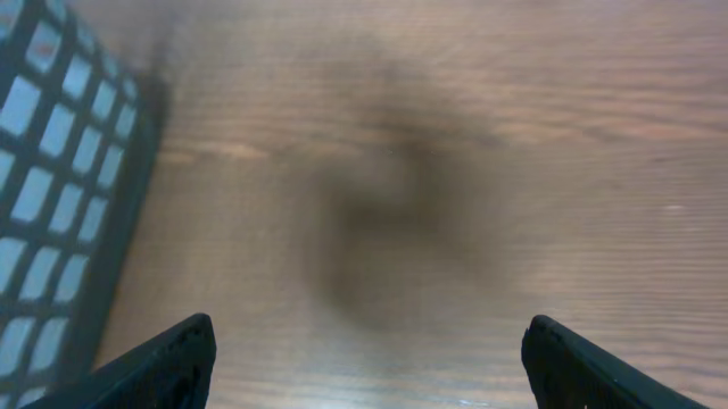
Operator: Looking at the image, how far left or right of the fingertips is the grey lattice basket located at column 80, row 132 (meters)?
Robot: Looks like 0.165 meters left.
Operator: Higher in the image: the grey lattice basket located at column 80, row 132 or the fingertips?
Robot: In the image, the grey lattice basket located at column 80, row 132 appears higher than the fingertips.
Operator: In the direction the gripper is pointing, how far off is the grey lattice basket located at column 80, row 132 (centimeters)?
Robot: 13.7 centimeters or so.
